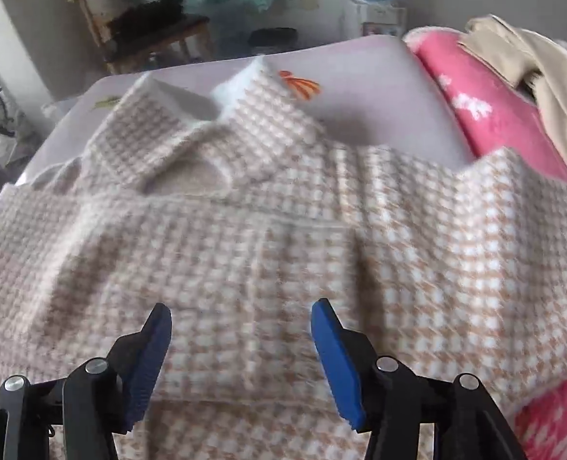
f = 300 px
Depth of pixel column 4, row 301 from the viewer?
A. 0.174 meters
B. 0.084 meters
A.
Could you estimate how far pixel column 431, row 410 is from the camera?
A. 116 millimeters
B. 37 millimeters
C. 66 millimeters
C.
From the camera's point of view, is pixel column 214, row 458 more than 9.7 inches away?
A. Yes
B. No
B.
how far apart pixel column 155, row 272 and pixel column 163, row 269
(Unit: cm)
0.6 centimeters
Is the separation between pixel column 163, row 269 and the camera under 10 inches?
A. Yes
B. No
A.
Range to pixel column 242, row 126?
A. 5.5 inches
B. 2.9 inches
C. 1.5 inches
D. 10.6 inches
D.
